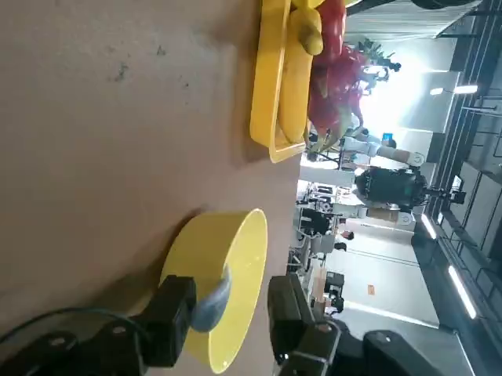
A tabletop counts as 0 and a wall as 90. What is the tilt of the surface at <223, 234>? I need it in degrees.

75

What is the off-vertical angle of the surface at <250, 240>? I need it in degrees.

21

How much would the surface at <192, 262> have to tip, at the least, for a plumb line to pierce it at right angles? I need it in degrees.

76

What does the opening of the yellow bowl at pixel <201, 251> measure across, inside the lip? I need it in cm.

11

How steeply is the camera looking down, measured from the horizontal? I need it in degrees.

17

